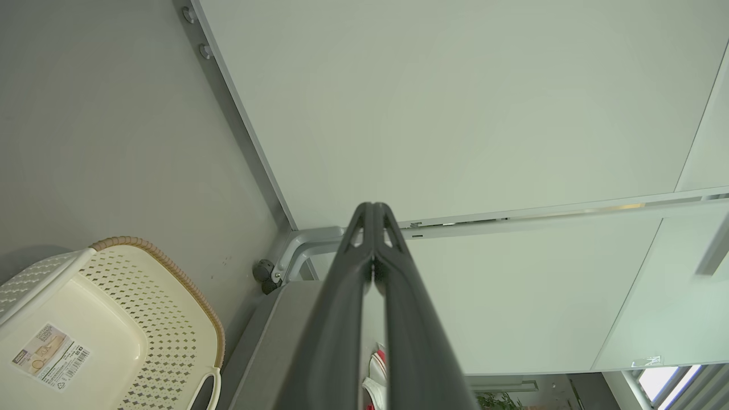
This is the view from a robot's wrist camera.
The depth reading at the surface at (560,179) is 30.1 in.
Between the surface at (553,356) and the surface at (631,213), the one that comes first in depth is the surface at (631,213).
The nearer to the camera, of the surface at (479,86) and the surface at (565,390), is the surface at (479,86).
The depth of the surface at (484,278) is 39.8 in.
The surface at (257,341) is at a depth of 25.0 in.
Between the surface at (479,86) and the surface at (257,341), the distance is 31.0 in.
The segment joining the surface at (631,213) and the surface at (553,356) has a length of 32.7 in.
